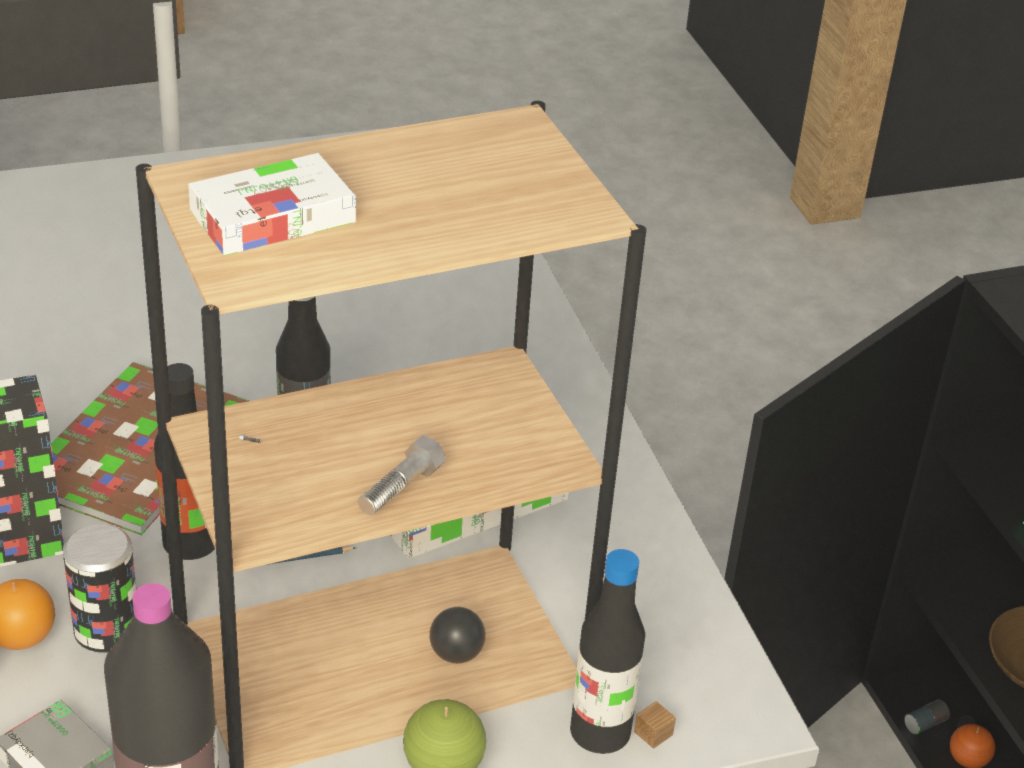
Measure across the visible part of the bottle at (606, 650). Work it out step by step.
Physical size ≈ 5.9 cm
Opposite edges: (579, 647), (642, 655)
Size in pixels = √((642 - 579)² + (655 - 647)²) = 64 px
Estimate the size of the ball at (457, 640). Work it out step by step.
Physical size ≈ 5.5 cm
Opposite edges: (457, 607), (457, 663)
Size in pixels = 663 - 607 = 56 px
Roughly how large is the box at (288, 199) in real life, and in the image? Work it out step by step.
Physical size ≈ 12.1 cm
Opposite edges: (198, 221), (347, 186)
Size in pixels = √((347 - 198)² + (221 - 186)²) = 153 px
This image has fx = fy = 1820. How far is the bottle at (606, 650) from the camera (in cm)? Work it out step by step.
Distance = focal length · physical size / size in pixels = 1820 · 5.9 / 64 = 167.8 cm
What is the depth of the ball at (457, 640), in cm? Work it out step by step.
Distance = focal length · physical size / size in pixels = 1820 · 5.5 / 56 = 178.8 cm
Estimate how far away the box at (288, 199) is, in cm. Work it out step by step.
Distance = focal length · physical size / size in pixels = 1820 · 12.1 / 153 = 143.9 cm
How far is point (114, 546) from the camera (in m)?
1.773
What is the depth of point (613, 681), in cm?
169.8
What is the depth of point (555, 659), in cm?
184.7
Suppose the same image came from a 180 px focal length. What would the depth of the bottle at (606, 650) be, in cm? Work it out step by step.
Distance = focal length · physical size / size in pixels = 180 · 5.9 / 64 = 16.6 cm
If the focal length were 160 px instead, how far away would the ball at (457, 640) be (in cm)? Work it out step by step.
Distance = focal length · physical size / size in pixels = 160 · 5.5 / 56 = 15.7 cm
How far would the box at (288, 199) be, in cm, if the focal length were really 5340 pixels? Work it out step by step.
Distance = focal length · physical size / size in pixels = 5340 · 12.1 / 153 = 422.3 cm
